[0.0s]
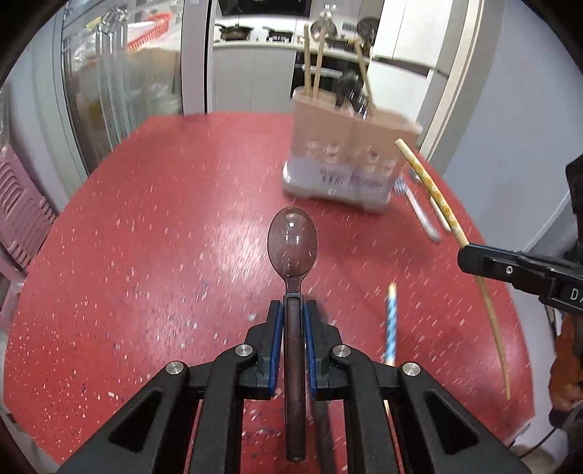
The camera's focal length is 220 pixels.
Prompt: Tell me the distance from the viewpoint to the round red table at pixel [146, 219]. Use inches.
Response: 9.5

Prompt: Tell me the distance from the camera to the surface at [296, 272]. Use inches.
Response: 5.2

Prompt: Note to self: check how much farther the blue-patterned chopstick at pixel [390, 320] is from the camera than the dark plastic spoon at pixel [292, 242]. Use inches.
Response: 2.5

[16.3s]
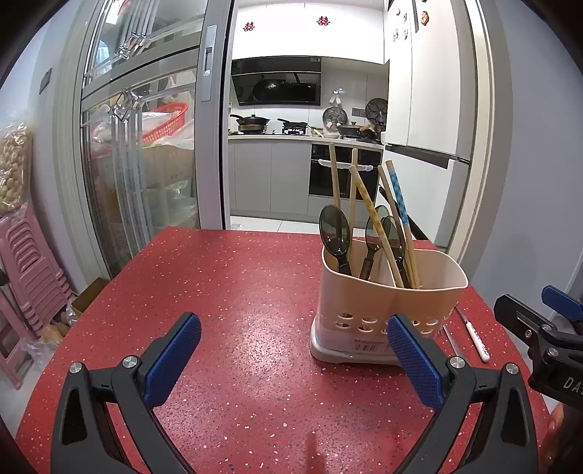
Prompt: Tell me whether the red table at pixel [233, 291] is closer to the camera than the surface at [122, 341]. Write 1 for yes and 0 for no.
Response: 0

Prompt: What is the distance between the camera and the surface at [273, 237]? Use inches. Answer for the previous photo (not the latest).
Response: 5.6

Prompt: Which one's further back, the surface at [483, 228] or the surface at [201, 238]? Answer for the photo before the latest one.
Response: surface at [483, 228]

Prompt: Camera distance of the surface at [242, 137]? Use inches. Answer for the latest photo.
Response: 70.0

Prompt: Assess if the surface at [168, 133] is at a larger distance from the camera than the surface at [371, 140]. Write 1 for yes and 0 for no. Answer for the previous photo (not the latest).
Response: 1

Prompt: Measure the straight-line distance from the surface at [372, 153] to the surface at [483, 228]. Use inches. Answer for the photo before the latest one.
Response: 30.3

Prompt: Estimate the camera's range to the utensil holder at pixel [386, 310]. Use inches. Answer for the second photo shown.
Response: 7.6

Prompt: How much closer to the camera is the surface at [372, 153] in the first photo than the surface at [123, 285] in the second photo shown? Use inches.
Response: 4.1

